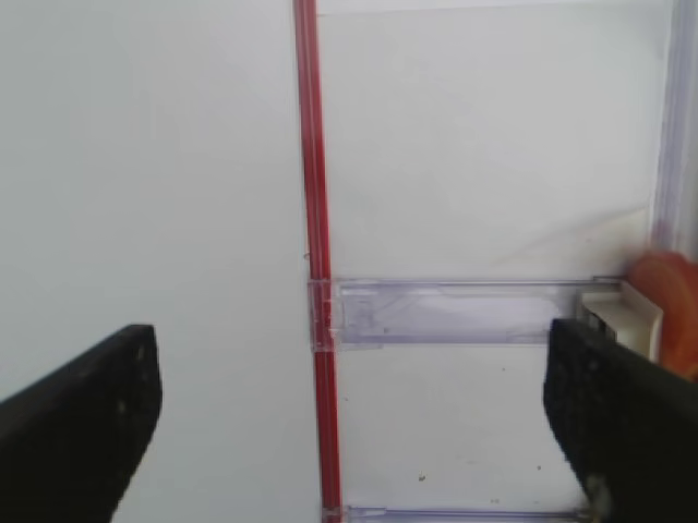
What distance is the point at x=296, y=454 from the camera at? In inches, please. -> 11.9 inches
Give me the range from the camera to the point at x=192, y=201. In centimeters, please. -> 26.5 centimeters
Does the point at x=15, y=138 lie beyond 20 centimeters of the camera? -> yes
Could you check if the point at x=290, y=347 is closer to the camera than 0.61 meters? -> yes
